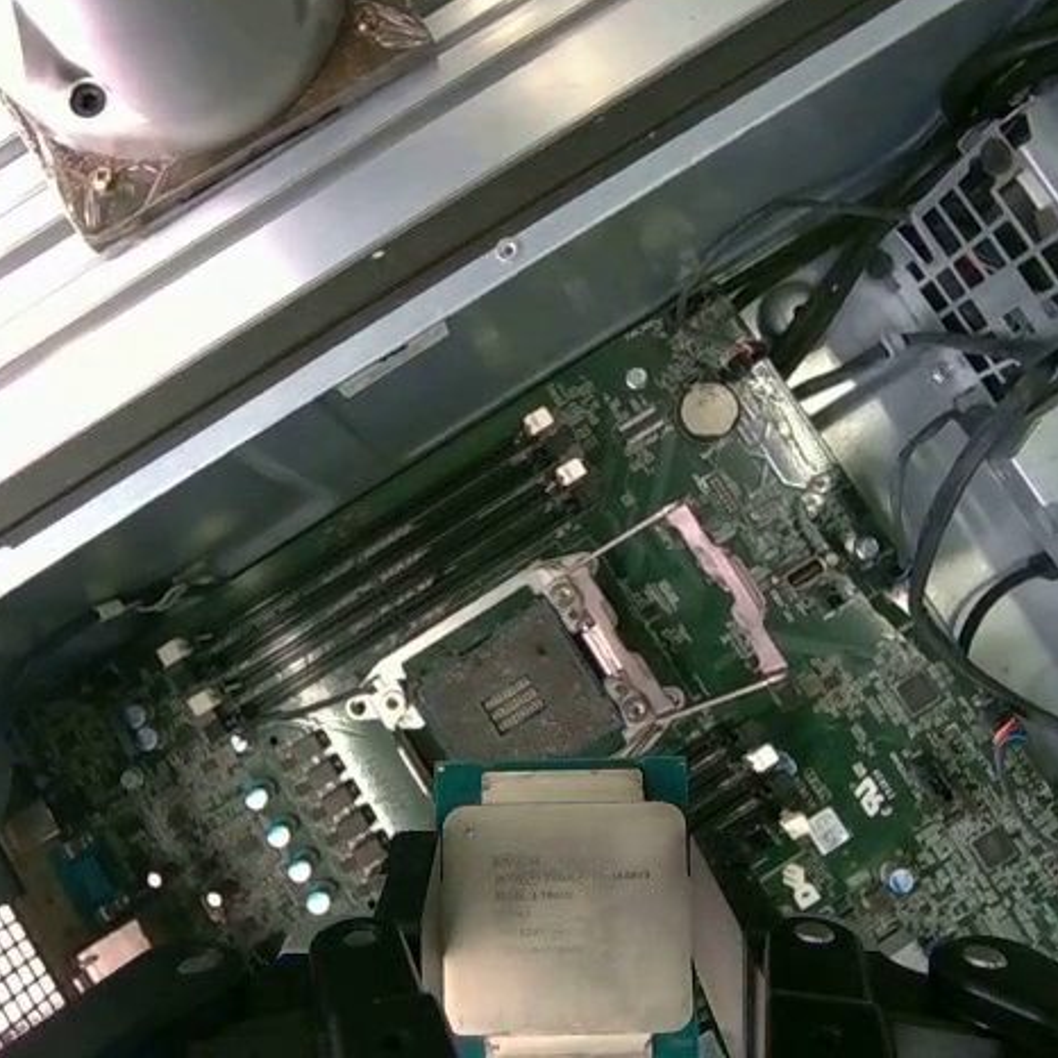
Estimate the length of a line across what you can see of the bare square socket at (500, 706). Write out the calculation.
Actual size ≈ 5.9 cm
Endpoints: (437, 742), (586, 659)
Apparent size = √((586 - 437)² + (742 - 659)²) = 171 px
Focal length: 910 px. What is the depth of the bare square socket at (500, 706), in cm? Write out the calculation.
Depth = focal length · actual size / apparent size = 910 · 5.9 / 171 = 31.4 cm
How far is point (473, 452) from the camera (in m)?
0.321
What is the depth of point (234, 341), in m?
0.173
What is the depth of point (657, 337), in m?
0.325
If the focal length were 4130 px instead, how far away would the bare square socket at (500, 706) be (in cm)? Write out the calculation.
Depth = focal length · actual size / apparent size = 4130 · 5.9 / 171 = 142.5 cm
